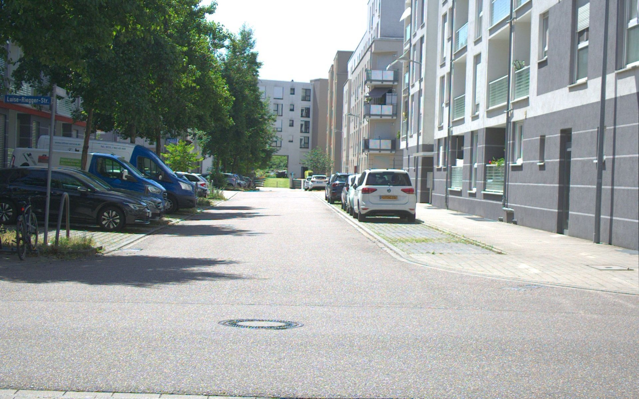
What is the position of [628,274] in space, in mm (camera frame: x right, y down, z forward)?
(4695, 1188, 17213)

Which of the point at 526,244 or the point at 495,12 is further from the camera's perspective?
the point at 495,12

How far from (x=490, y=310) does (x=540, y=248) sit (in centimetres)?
1012

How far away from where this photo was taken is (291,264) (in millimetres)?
18209

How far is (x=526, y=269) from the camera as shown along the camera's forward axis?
17.9 meters

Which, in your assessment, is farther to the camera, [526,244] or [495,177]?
[495,177]

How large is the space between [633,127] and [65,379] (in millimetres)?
17986

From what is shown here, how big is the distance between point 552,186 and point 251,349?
2272cm

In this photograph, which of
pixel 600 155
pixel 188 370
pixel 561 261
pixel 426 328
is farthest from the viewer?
pixel 600 155

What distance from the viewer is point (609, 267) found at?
18.2m

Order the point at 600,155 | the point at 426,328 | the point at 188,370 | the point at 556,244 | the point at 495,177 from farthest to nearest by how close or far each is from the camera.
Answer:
the point at 495,177 → the point at 600,155 → the point at 556,244 → the point at 426,328 → the point at 188,370

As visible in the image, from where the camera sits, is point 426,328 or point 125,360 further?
point 426,328

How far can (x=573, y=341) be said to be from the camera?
9.90 metres

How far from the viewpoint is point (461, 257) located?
1996 cm

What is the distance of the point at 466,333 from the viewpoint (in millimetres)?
10236

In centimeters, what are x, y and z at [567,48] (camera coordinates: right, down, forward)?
(645, -378, 2944)

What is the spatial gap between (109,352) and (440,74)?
50.5 m

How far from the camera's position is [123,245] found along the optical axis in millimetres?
23452

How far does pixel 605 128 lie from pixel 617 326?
1487cm

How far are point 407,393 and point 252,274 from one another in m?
9.05

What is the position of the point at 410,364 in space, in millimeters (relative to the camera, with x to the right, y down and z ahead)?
(708, 1282, 8706)

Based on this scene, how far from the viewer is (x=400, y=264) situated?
18630mm

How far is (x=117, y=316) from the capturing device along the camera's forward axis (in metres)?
10.9
